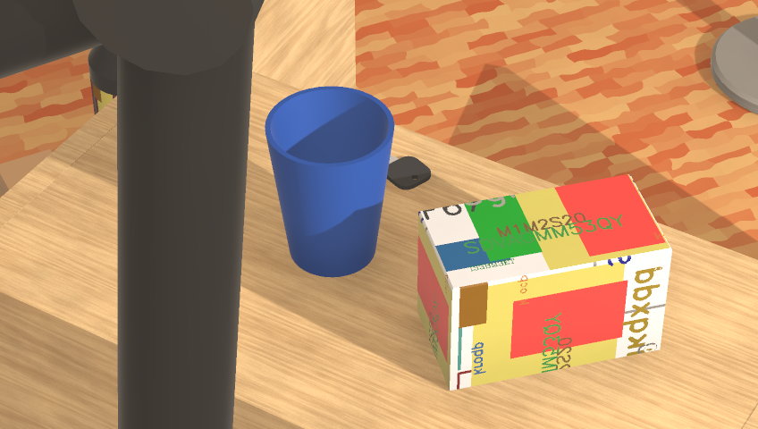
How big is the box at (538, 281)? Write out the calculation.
True span ≈ 14.2 cm
Endpoints: (418, 303), (670, 259)
Span in pixels = √((670 − 418)² + (303 − 259)²) = 256 px
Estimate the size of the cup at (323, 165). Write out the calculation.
True span ≈ 10.6 cm
Endpoints: (307, 271), (335, 86)
Span in pixels = √((335 − 307)² + (271 − 86)²) = 187 px
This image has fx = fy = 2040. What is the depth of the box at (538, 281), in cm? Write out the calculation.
Depth = focal length × true span / span in pixels = 2040 × 14.2 / 256 = 113.2 cm
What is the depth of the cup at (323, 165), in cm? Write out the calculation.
Depth = focal length × true span / span in pixels = 2040 × 10.6 / 187 = 115.6 cm
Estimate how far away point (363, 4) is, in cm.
173.0
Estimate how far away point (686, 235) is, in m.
1.175
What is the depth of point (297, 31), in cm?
145.7
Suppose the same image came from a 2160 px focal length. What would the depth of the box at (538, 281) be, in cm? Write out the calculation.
Depth = focal length × true span / span in pixels = 2160 × 14.2 / 256 = 119.8 cm
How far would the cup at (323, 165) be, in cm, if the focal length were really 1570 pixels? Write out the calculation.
Depth = focal length × true span / span in pixels = 1570 × 10.6 / 187 = 89.0 cm
